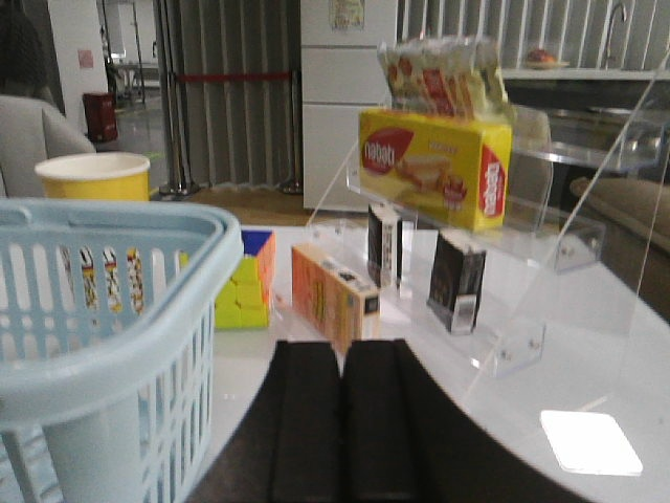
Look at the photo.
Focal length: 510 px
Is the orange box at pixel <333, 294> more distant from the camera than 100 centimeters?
No.
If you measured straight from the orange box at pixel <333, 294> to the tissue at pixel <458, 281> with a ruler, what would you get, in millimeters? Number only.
150
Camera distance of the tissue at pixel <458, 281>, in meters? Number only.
0.431
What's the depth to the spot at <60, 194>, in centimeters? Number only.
54.7
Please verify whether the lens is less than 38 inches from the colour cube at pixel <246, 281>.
Yes.
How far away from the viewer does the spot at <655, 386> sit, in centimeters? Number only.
50.5
